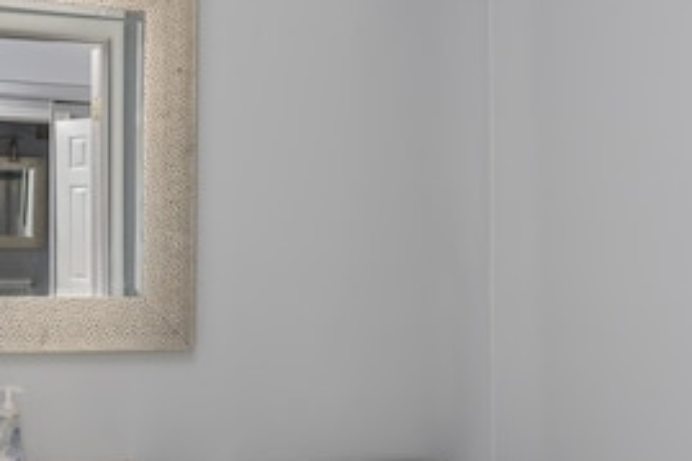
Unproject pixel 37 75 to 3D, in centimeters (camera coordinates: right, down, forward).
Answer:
(-58, -30, 133)

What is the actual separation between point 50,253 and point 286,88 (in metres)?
0.59

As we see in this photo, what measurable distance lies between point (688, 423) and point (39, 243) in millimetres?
1117

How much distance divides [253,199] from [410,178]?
14.1 inches

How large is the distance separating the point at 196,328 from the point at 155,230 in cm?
21

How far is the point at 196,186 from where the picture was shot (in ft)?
4.76

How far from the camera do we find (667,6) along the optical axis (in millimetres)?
1365

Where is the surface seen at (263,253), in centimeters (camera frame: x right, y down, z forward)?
(-17, 5, 152)

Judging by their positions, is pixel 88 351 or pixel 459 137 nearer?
pixel 88 351

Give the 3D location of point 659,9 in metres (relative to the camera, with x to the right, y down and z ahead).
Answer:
(0.49, -0.36, 1.38)

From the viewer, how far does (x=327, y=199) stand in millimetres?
1584

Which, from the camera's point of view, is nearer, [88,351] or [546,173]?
[88,351]

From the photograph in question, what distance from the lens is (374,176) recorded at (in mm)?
1635

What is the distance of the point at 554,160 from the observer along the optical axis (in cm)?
159

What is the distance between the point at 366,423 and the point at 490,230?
1.64 feet

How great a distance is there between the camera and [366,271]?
162cm

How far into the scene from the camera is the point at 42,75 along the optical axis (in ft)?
4.37

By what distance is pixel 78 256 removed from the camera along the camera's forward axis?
4.42ft

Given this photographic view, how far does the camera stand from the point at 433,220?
1.69 m

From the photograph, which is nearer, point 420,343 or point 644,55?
point 644,55

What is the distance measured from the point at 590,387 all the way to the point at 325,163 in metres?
0.64
